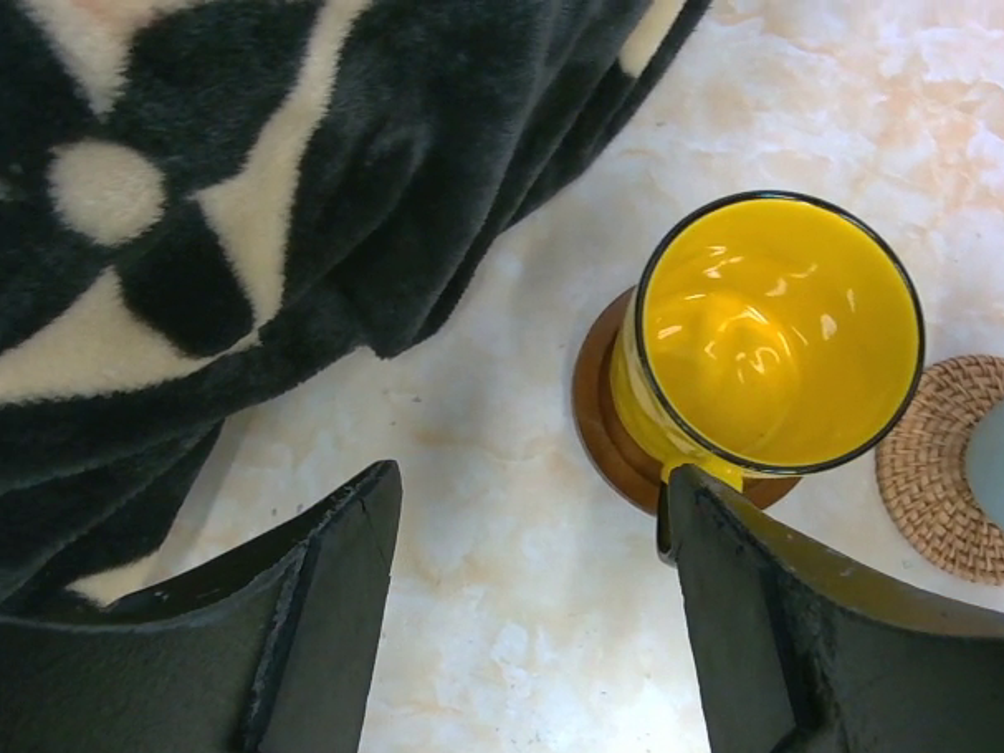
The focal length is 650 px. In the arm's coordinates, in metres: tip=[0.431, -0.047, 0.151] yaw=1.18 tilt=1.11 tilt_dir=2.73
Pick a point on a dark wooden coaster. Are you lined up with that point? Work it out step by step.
Dark wooden coaster: pixel (599, 401)
Going straight down, the gripper lands at: (530, 514)
Gap right in the image ~ 0.029 m
Gap up in the image ~ 0.045 m
Image right, in the arm's axes = (cos(yaw), sin(yaw)) = (cos(1.18), sin(1.18)) = (0.381, 0.925)
Image up, in the arm's axes = (-sin(yaw), cos(yaw)) = (-0.925, 0.381)
Move = gap right * image right + gap up * image up = 0.029 * (0.381, 0.925) + 0.045 * (-0.925, 0.381) = (-0.031, 0.044) m
Goal = tip + move = (0.431, -0.047) + (-0.031, 0.044) = (0.400, -0.003) m
Length of the move = sqrt((-0.031)**2 + 0.044**2) = 0.054 m
Lined up (within 0.02 m)? 0.054 >= 0.02, so no
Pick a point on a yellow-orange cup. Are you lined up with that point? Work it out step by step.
Yellow-orange cup: pixel (779, 331)
Going straight down, the gripper lands at: (530, 514)
Gap right in the image ~ 0.104 m
Gap up in the image ~ 0.073 m
Image right, in the arm's axes = (cos(yaw), sin(yaw)) = (cos(1.18), sin(1.18)) = (0.381, 0.925)
Image up, in the arm's axes = (-sin(yaw), cos(yaw)) = (-0.925, 0.381)
Move = gap right * image right + gap up * image up = 0.104 * (0.381, 0.925) + 0.073 * (-0.925, 0.381) = (-0.028, 0.124) m
Goal = tip + move = (0.431, -0.047) + (-0.028, 0.124) = (0.403, 0.077) m
Length of the move = sqrt((-0.028)**2 + 0.124**2) = 0.127 m
Lined up (within 0.02 m)? 0.127 >= 0.02, so no
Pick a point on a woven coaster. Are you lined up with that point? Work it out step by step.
Woven coaster: pixel (951, 467)
Going straight down, the gripper lands at: (530, 514)
Gap right in the image ~ 0.183 m
Gap up in the image ~ 0.019 m
Image right, in the arm's axes = (cos(yaw), sin(yaw)) = (cos(1.18), sin(1.18)) = (0.381, 0.925)
Image up, in the arm's axes = (-sin(yaw), cos(yaw)) = (-0.925, 0.381)
Move = gap right * image right + gap up * image up = 0.183 * (0.381, 0.925) + 0.019 * (-0.925, 0.381) = (0.052, 0.177) m
Goal = tip + move = (0.431, -0.047) + (0.052, 0.177) = (0.483, 0.130) m
Length of the move = sqrt(0.052**2 + 0.177**2) = 0.184 m
Lined up (within 0.02 m)? 0.184 >= 0.02, so no
